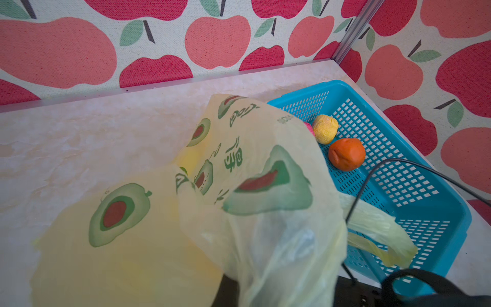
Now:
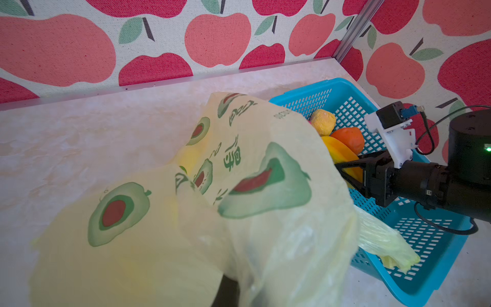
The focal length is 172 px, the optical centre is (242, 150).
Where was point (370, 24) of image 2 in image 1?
[369, 27]
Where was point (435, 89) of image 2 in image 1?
[433, 90]
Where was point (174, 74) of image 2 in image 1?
[174, 76]
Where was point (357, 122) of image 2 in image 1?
[354, 124]
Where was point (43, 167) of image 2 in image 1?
[44, 168]
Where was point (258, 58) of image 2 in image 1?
[258, 59]
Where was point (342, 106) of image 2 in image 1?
[340, 108]
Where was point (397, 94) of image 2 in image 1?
[395, 95]
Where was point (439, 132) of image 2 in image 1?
[438, 133]
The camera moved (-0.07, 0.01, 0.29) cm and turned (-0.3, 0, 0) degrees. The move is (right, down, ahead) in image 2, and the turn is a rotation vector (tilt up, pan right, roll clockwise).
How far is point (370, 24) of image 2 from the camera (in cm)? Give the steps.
Match in image 1: (369, 27)
Lens distortion: small, but non-square pixels can throw off triangulation
Estimated depth ≈ 60.8 cm
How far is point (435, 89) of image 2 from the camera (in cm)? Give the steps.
Match in image 1: (433, 90)
Lens distortion: small
With the camera's turn undone = (433, 90) rotated by (0.3, 0, 0) degrees = (433, 89)
Disparity in x = 433 − 435 = -2 px, too small to triangulate
Estimated depth ≈ 51.2 cm
